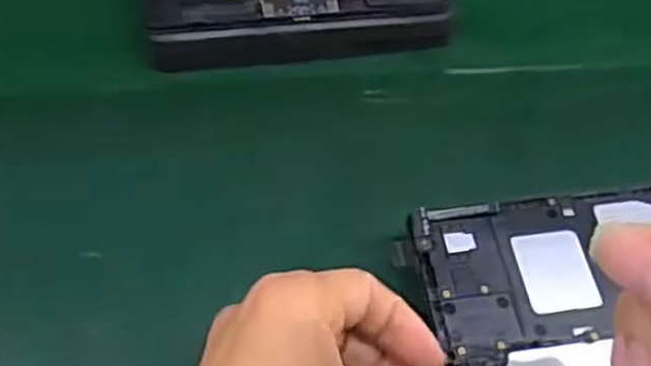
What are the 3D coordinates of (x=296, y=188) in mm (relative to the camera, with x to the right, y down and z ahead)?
(-13, 2, 364)

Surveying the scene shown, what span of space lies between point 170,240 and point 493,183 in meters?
0.14

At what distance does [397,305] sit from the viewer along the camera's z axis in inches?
11.37

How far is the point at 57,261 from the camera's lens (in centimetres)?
32.6

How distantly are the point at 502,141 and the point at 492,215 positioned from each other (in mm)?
60

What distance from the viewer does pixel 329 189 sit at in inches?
14.37

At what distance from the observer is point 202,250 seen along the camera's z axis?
34.2 centimetres

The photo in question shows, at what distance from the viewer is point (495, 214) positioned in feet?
1.07

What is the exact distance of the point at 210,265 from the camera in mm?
338

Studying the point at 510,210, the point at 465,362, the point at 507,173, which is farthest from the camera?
the point at 507,173

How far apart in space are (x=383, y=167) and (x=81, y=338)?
0.489ft

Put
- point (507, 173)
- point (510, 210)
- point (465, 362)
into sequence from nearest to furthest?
point (465, 362), point (510, 210), point (507, 173)

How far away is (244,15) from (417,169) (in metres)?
0.11

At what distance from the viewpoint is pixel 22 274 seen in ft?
1.06

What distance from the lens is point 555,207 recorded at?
32.9 centimetres

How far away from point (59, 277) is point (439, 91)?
19.2 cm

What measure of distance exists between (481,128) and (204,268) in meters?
0.14

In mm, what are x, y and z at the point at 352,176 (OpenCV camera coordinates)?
(12, -3, 368)

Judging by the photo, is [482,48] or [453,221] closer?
[453,221]

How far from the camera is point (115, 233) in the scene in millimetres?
337

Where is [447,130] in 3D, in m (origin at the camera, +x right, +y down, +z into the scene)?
(0.057, -0.025, 0.378)

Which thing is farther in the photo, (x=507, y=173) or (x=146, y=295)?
(x=507, y=173)

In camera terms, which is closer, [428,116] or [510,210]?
[510,210]
